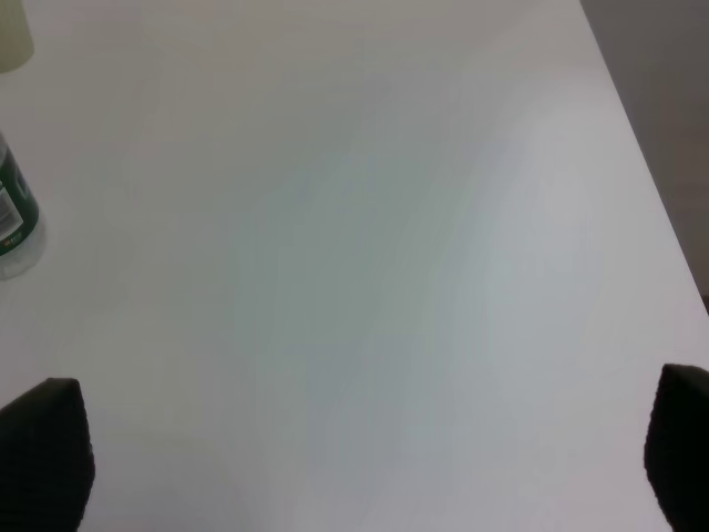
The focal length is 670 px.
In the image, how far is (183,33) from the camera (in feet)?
1.83

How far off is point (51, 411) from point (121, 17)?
53.9 cm

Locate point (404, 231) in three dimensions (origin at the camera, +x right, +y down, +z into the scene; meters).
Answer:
(0.036, -0.026, 0.446)

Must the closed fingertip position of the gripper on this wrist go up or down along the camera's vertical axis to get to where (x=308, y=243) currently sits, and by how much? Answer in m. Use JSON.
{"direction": "up", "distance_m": 0.048}

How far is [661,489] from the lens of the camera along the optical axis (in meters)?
0.12

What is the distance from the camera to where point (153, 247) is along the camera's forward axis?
1.388 ft

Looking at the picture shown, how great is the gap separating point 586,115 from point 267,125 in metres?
0.25

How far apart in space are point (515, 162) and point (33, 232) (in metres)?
0.33

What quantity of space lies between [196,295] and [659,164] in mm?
778

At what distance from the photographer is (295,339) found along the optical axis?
390mm

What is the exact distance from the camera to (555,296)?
42.2cm

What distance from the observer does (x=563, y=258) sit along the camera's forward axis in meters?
0.44

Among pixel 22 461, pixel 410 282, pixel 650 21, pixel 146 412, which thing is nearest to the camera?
pixel 22 461

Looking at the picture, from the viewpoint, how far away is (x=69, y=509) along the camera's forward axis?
11.1 cm

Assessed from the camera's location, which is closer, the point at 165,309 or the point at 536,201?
the point at 165,309

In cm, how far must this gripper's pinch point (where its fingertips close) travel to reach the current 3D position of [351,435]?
24.4

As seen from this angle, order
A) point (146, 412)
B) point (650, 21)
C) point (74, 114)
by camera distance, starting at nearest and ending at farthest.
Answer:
1. point (146, 412)
2. point (74, 114)
3. point (650, 21)

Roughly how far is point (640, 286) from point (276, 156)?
0.26 m

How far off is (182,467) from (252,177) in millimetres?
207

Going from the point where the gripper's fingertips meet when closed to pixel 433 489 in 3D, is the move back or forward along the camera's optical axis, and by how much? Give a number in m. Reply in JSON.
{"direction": "forward", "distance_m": 0.223}

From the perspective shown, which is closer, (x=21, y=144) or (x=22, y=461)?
(x=22, y=461)

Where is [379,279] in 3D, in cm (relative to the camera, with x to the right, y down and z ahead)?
(1.7, 0.6, 42.0)

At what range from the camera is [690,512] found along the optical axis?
0.11 meters

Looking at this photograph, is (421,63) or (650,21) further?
(650,21)

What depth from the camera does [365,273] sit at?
0.42m

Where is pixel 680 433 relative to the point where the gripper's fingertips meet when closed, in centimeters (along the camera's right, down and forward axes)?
(5.0, -0.3, -0.8)

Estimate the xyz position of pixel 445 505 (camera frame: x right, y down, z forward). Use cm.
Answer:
(4.7, 11.9, 33.8)
